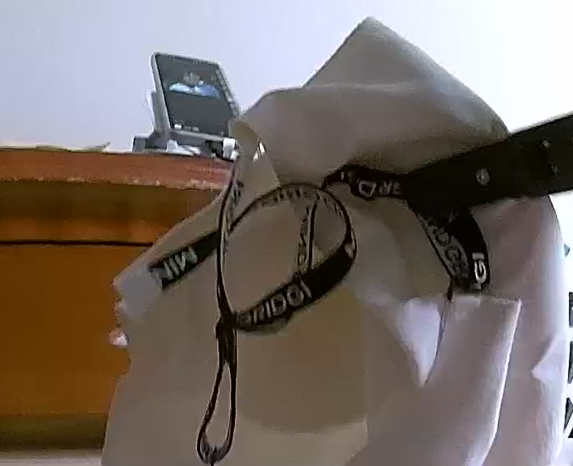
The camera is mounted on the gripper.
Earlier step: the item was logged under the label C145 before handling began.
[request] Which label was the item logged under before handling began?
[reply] It was logged under the label C145.
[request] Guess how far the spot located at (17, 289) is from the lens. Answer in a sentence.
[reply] The spot located at (17, 289) has a depth from the camera of 34.9 cm.
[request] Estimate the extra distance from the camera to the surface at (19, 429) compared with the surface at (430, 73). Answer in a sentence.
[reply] Measured from the camera, the surface at (19, 429) sits behind the surface at (430, 73) by 28.8 cm.
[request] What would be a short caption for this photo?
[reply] Pale item with black lettered strap
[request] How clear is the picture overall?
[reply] It is a bit soft and grainy, though the main shapes are easy to make out.
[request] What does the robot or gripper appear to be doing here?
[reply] It seems to be handling a pale fabric or bag-like item with a printed black strap.
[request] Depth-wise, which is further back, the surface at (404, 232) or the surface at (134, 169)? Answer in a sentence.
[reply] Of the surface at (404, 232) and the surface at (134, 169), the more distant from the viewpoint is the surface at (134, 169).
